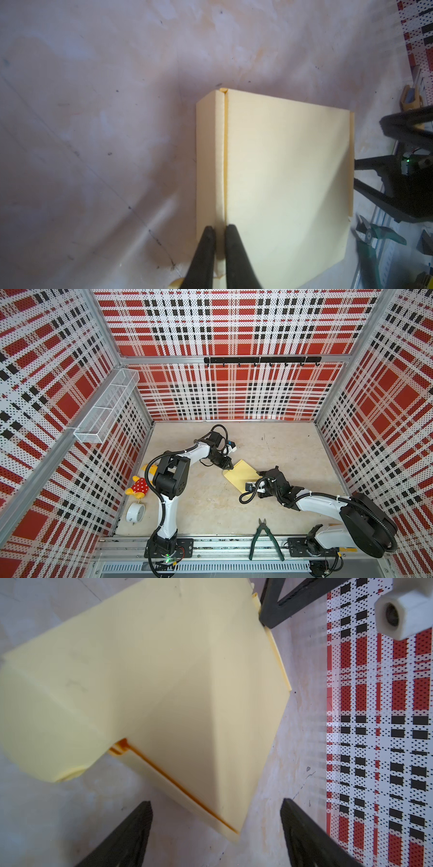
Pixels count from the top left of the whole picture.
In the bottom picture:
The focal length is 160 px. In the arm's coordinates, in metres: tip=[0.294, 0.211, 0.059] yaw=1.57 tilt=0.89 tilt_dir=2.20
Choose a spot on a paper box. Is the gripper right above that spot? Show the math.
Paper box: pixel (155, 678)
Going straight down, the gripper lands at: (209, 809)
Gap right in the image ≈ -0.033 m
Gap up in the image ≈ 0.069 m
Image right, in the arm's axes = (cos(yaw), sin(yaw)) = (cos(1.57), sin(1.57)) = (0.001, 1.000)
Image up, in the arm's axes = (-sin(yaw), cos(yaw)) = (-1.000, 0.001)
Move = gap right × image right + gap up × image up = -0.033 × (0.001, 1.000) + 0.069 × (-1.000, 0.001) = (-0.069, -0.033) m
Goal = tip + move = (0.294, 0.211) + (-0.069, -0.033) = (0.225, 0.178) m
Distance to move = √((-0.069)² + (-0.033)²) = 0.076 m
Lined up (within 0.02 m)? 0.076 ≥ 0.02, so no
